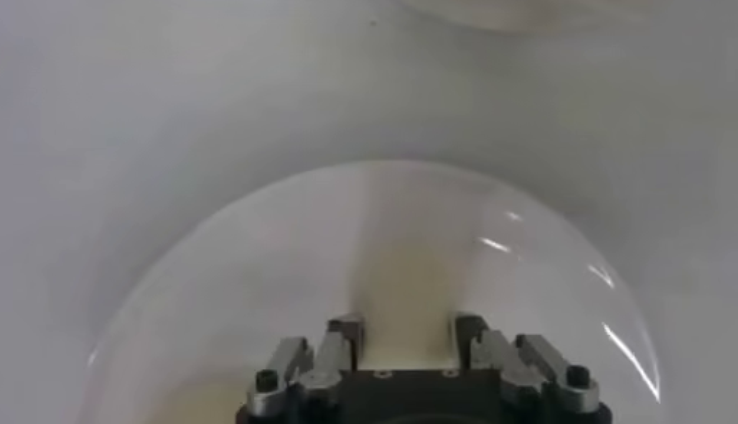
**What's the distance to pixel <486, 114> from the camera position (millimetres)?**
258 millimetres

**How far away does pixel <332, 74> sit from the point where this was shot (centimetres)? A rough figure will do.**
25 centimetres

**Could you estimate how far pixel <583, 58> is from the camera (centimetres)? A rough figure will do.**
26 centimetres

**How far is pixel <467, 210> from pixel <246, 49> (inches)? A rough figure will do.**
6 inches

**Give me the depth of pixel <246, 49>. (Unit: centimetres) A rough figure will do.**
24 centimetres

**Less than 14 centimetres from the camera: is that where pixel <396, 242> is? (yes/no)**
no

